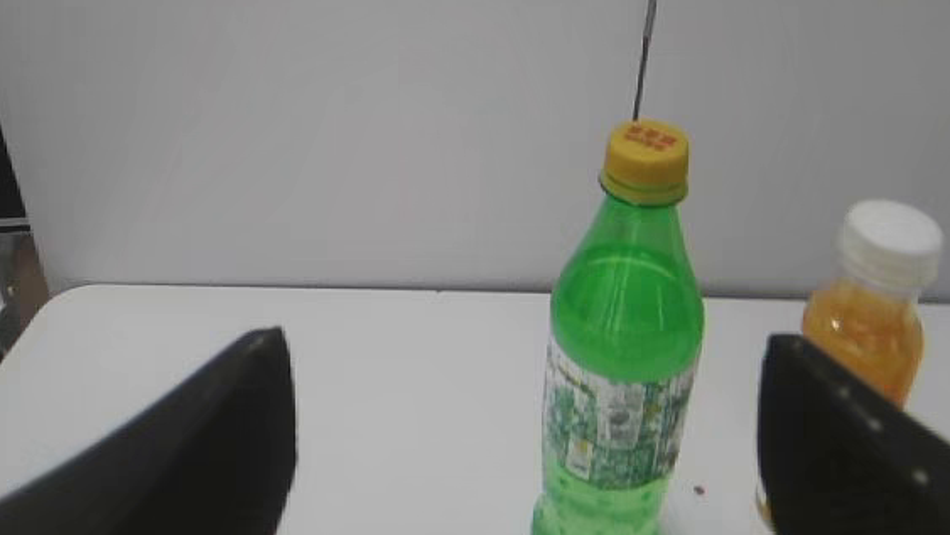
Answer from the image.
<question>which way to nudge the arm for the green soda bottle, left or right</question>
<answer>right</answer>
